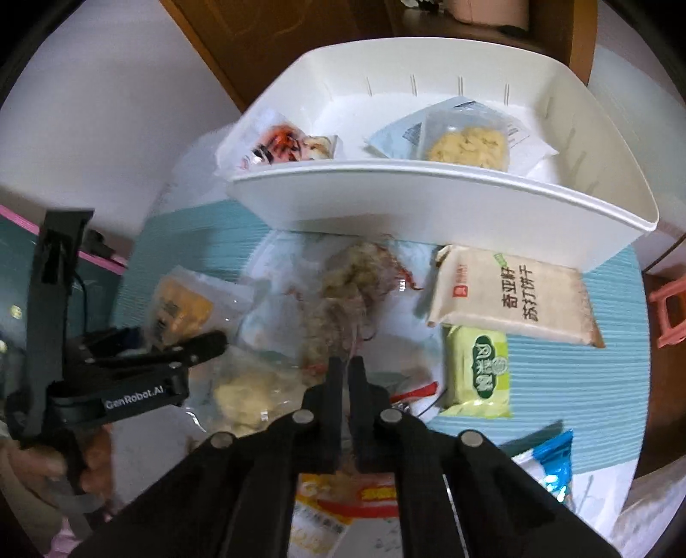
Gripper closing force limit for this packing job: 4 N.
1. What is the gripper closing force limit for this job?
The gripper closing force limit is 4 N.
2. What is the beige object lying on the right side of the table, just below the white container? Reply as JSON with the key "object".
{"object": "packet with Chinese writing on it"}
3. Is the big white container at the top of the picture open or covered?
Open, with no lid
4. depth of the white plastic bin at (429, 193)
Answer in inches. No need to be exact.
about 5 inches
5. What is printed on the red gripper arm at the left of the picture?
The gripper arm is black, not red, and it reads "GenRobot.AI".
